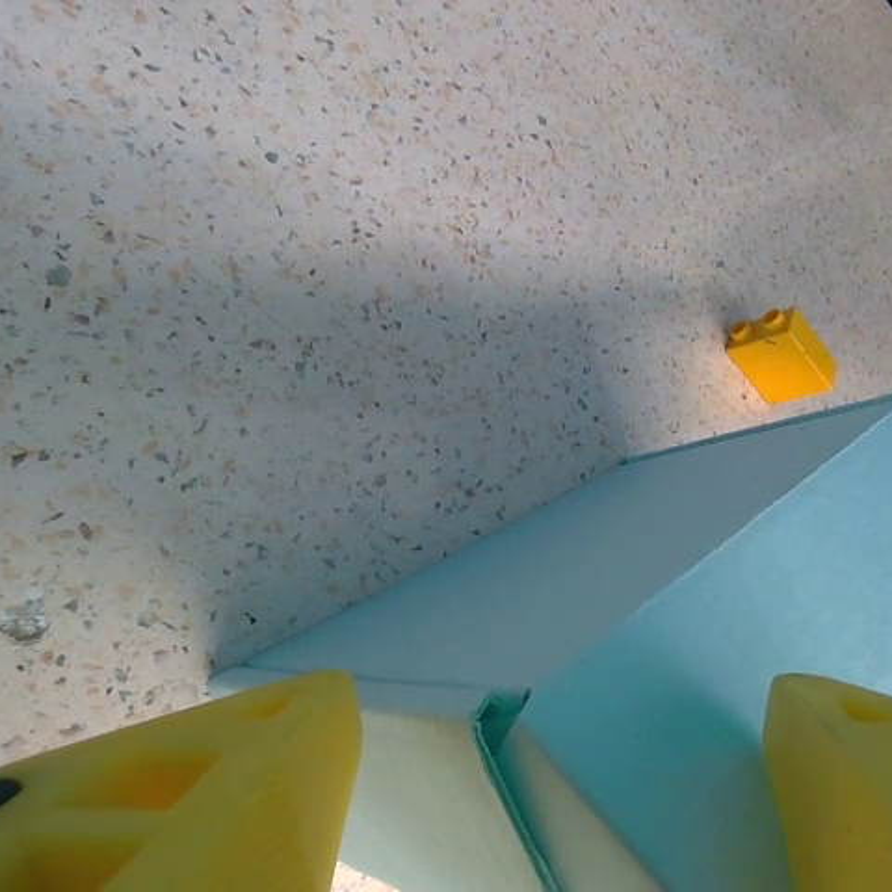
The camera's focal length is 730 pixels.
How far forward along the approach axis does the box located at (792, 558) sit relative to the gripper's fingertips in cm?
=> 3.4
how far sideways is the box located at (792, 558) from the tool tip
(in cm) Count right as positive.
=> 3.9
